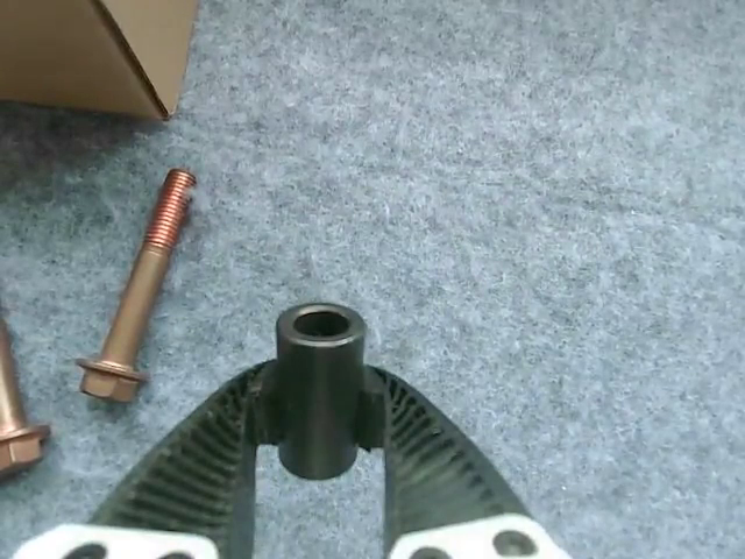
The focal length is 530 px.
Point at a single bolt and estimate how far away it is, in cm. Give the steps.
Location: (146, 281)
Endpoints: (98, 397), (186, 215)
Apparent span = √((186 - 98)² + (397 - 215)²) = 202 px
Physical span ≈ 6.2 cm
Distance from the camera = focal length · physical span / apparent span = 530 · 6.2 / 202 = 16.3 cm
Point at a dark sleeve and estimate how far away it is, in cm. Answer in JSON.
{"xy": [320, 351], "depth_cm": 10.2}
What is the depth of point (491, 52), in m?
0.196
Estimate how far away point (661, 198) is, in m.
0.189
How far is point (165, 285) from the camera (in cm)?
17.1
